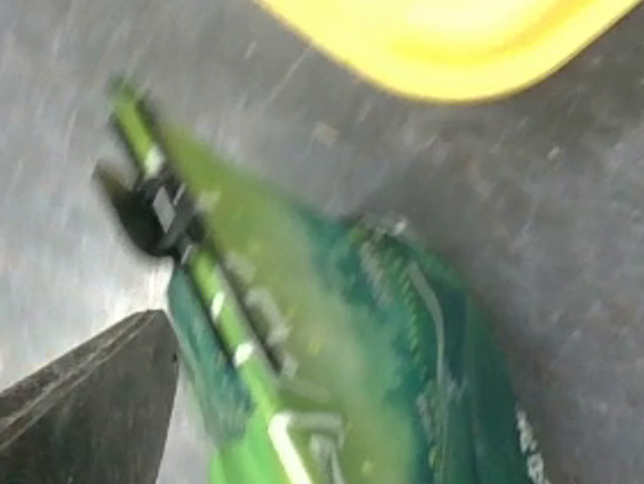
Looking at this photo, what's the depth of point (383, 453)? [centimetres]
roughly 29.4 centimetres
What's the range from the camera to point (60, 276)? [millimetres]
roughly 500 millimetres
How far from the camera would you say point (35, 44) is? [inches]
roughly 20.4 inches
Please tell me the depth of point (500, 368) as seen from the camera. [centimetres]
roughly 41.9 centimetres
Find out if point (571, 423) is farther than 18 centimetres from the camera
yep
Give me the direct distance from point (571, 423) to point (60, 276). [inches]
roughly 10.0 inches
